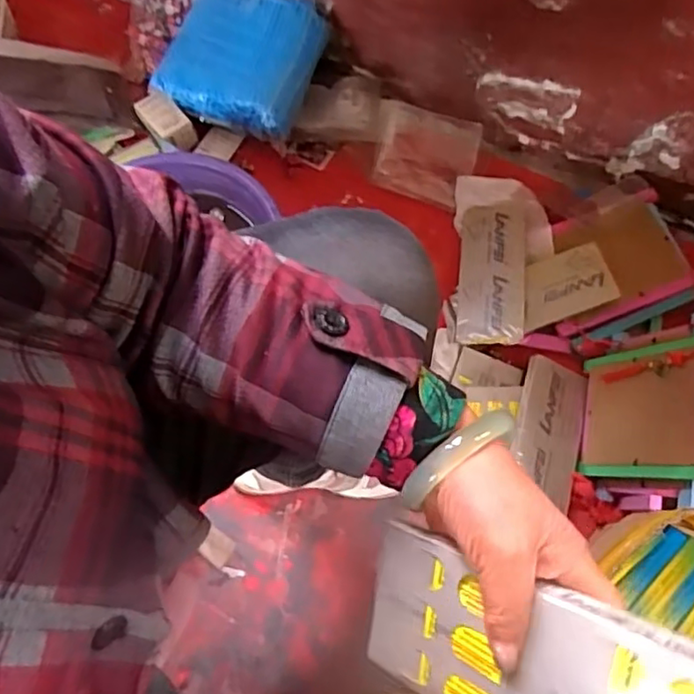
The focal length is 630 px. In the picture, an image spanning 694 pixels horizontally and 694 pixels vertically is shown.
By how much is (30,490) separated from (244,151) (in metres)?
0.839

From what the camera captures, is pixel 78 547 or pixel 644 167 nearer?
pixel 78 547

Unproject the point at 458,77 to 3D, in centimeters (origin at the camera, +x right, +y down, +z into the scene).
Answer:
(16.1, -38.8, 90.8)

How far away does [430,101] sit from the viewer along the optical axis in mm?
972

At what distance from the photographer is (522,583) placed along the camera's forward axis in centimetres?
28.6

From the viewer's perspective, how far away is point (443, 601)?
13.13 inches

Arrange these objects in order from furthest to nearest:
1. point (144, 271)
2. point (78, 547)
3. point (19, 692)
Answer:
point (144, 271) > point (78, 547) > point (19, 692)

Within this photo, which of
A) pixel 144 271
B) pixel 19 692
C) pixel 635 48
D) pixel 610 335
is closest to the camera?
pixel 19 692

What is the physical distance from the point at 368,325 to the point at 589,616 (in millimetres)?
176

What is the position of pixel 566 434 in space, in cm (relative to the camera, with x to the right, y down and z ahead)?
(28.1, 11.2, 79.6)

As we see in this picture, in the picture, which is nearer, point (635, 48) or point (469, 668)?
point (469, 668)

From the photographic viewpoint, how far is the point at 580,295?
0.831 m

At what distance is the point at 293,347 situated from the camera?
0.333 meters

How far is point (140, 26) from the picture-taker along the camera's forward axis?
41.35 inches

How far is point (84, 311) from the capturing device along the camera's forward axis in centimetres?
30.0

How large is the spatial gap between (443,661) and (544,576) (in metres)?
0.079

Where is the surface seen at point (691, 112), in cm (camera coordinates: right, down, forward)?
(42.1, -28.7, 75.9)

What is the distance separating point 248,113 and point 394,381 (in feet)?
2.336

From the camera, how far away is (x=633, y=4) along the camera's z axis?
2.213 ft

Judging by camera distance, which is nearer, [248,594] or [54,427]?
[54,427]

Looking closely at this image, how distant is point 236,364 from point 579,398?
0.609m

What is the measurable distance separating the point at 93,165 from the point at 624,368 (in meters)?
0.653

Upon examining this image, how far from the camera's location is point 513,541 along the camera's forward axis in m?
0.287
